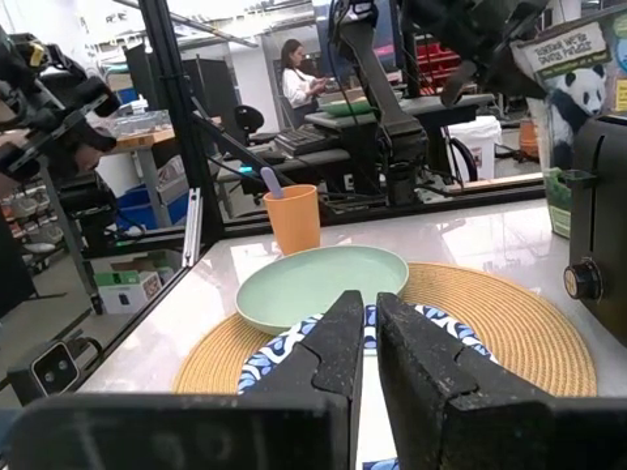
- Could you tell me how far apart point <404, 221> and point <118, 298> really are, in centimeters? Roughly is fine.
- I get 329 cm.
- Depth reading at point <555, 219>, in centimeters? Roughly is fine.
- Estimated at 55 cm.
- Is point <404, 132> nearer to the point the photo was taken from than point <490, 304>? Reply YES or NO.
- NO
- From the viewpoint of this shot, is point <184, 278> under 100 cm away? Reply YES or NO.
- YES
- Point <184, 278> from point <555, 219>, distance, in centimeters? Roughly is fine.
- Approximately 56 cm.
- Point <487, 332> closer than point <404, 221>? Reply YES or NO.
- YES
